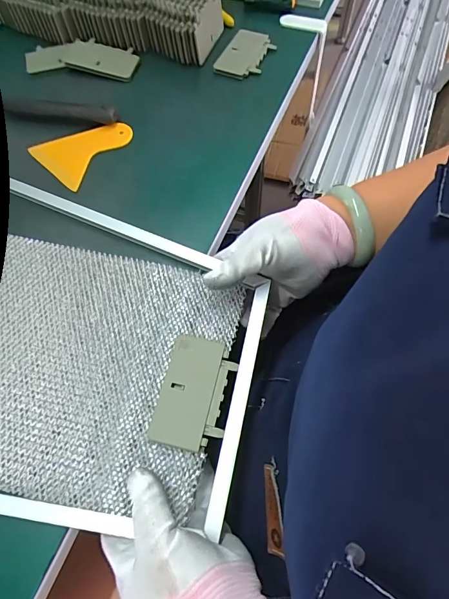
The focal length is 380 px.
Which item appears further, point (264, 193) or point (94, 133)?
point (264, 193)

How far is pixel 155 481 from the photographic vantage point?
0.854 feet

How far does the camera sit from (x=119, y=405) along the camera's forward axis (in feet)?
0.988

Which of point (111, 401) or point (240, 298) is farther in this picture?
point (240, 298)

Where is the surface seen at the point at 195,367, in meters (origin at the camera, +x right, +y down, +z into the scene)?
(-0.023, 0.055, 0.306)

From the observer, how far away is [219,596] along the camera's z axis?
211mm

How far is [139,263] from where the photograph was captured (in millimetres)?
346

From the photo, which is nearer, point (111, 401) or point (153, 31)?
point (111, 401)

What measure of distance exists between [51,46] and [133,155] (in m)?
0.226

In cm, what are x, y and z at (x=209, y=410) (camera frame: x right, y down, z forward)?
(-1.1, 8.5, 29.4)

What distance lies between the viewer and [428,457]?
0.426ft

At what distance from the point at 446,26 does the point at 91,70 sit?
685 mm

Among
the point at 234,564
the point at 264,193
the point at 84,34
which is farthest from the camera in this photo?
the point at 264,193

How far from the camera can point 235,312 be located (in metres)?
0.330

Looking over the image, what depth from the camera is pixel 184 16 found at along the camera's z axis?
0.440 metres

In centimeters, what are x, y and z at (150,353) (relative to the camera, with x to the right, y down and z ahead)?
(-6.2, 4.5, 31.8)

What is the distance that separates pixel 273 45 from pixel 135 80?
0.180 metres

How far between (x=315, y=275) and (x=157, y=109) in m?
0.278

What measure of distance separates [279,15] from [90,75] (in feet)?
0.859

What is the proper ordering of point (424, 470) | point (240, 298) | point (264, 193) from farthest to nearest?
point (264, 193)
point (240, 298)
point (424, 470)

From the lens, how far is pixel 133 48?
1.588 ft

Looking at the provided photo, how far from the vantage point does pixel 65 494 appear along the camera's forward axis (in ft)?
0.886

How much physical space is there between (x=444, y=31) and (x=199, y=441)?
2.887 ft
